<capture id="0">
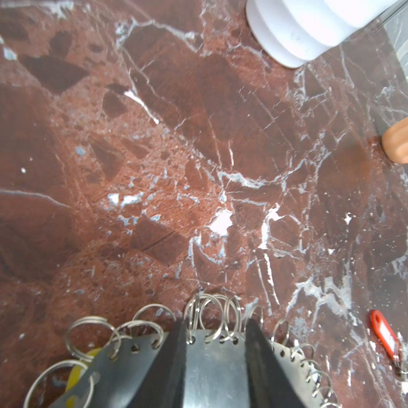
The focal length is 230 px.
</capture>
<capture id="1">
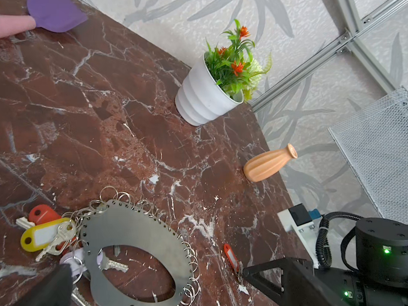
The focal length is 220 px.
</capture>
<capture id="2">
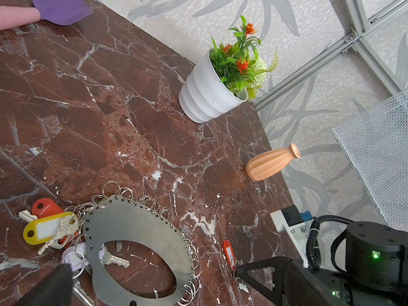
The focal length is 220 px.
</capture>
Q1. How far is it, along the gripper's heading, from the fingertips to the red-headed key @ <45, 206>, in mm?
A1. 117 millimetres or so.

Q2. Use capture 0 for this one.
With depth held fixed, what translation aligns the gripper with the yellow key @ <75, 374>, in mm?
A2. The move is 58 millimetres to the left and 17 millimetres down.

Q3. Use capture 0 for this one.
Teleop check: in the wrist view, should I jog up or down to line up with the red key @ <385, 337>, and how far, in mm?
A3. Target offset 113 millimetres down.

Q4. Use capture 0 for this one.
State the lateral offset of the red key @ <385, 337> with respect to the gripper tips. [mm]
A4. I'd say 160 millimetres to the right.

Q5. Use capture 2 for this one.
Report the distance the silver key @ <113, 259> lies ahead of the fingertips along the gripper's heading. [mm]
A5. About 114 millimetres along the axis.

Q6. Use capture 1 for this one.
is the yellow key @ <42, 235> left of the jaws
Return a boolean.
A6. true

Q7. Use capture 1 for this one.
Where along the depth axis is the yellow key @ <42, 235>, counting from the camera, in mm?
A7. About 214 millimetres.

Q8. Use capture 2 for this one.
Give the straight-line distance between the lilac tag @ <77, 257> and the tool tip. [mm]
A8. That's about 169 millimetres.

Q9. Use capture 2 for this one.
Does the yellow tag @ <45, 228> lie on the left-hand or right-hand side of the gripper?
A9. Confirmed: left.

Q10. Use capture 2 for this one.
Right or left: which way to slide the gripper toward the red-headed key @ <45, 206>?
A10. That's left.

